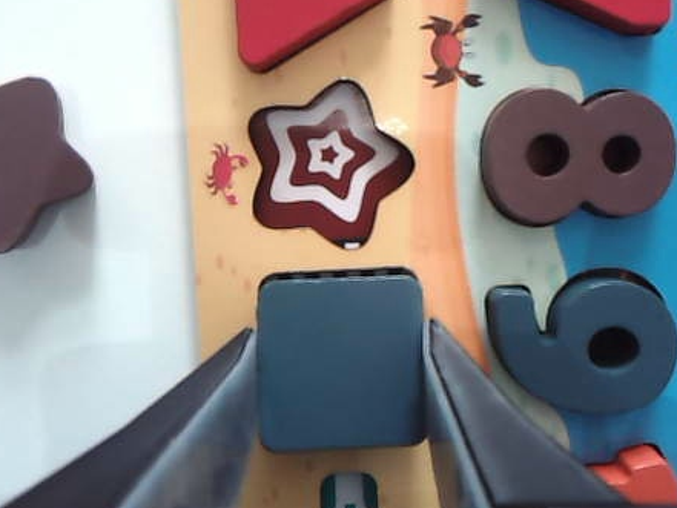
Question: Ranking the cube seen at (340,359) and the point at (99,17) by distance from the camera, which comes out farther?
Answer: The point at (99,17)

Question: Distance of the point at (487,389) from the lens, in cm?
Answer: 8.8 centimetres

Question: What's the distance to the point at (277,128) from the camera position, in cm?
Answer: 14.8 centimetres

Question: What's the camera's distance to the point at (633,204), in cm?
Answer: 14.5 centimetres

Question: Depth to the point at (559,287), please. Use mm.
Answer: 154 millimetres

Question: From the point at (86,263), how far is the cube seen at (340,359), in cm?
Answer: 7.2 centimetres

